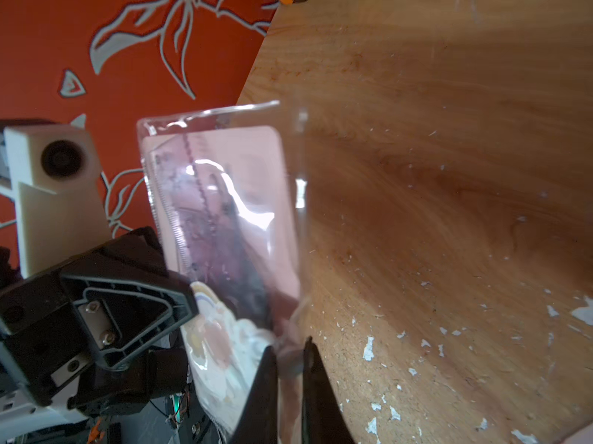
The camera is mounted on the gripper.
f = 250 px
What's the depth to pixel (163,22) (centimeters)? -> 44.5 centimeters.
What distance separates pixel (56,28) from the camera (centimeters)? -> 37.7 centimeters.
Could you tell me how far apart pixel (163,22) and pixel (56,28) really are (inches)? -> 6.4 inches.
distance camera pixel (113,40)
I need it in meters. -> 0.418 meters.
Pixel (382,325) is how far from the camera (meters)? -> 0.220 meters.
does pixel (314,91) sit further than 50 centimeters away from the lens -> No.
